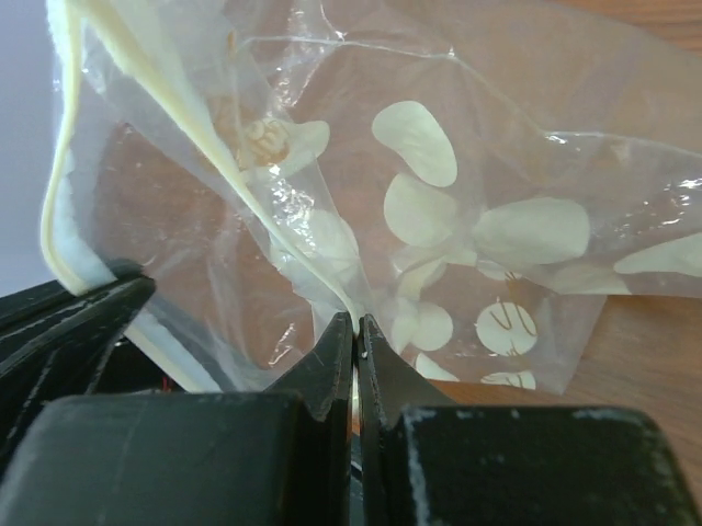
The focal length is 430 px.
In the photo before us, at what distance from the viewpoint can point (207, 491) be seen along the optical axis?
0.029 meters

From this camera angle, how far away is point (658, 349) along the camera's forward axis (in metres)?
0.229

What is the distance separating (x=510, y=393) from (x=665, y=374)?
0.268ft

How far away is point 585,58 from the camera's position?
0.750ft

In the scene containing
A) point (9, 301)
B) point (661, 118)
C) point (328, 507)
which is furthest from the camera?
point (661, 118)

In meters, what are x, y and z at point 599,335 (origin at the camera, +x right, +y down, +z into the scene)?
(0.138, 0.038, 0.246)

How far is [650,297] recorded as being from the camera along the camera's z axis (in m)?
0.229

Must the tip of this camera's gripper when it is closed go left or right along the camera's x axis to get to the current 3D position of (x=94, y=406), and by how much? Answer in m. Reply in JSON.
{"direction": "left", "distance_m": 0.019}

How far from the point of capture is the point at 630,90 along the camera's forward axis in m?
0.225

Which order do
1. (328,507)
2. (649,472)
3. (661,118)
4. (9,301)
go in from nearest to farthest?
(649,472)
(328,507)
(9,301)
(661,118)

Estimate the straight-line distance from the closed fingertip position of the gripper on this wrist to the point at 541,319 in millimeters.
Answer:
144

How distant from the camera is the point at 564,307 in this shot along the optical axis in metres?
0.247

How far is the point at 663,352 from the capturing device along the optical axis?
22.7cm

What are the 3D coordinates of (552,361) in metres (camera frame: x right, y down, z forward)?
(0.113, 0.054, 0.252)

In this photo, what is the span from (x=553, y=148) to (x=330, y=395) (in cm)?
20.9

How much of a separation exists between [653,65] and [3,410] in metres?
0.318

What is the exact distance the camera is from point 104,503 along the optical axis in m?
0.029

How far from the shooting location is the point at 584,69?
229 millimetres

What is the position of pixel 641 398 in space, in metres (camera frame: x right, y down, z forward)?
(0.155, 0.071, 0.235)

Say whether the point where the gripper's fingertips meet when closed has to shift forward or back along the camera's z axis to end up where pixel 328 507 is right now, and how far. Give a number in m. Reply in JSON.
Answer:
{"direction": "back", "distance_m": 0.084}

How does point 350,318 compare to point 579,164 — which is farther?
point 579,164

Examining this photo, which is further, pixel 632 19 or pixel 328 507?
pixel 632 19

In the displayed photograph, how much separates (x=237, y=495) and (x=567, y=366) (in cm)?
26.2

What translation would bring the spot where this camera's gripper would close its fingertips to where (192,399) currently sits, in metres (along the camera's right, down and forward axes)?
(-0.012, -0.008, -0.115)

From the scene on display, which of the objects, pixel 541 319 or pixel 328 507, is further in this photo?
pixel 541 319

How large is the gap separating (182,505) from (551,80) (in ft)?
0.859

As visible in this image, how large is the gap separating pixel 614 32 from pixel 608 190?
0.084 metres
